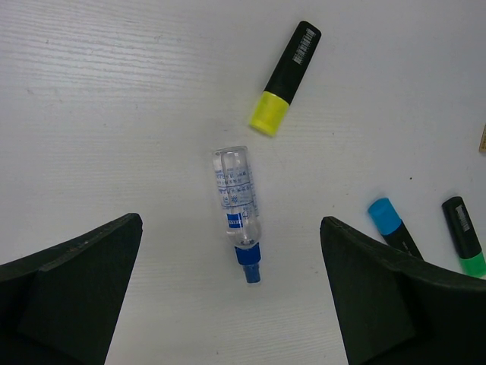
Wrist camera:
### With respect to the gripper's fingertips, which is farther: the beige eraser or the yellow highlighter seen at [287, 75]?
the beige eraser

### For the beige eraser, the stationary target, which direction must the blue highlighter seen at [390, 226] be moved horizontally in the image?
right

### In this photo, with respect to the yellow highlighter seen at [287, 75], does the green highlighter seen at [461, 228] appear left or right?
right

### Which vertical direction in the frame gets the yellow highlighter seen at [287, 75] over to the blue highlighter seen at [390, 226]?
down

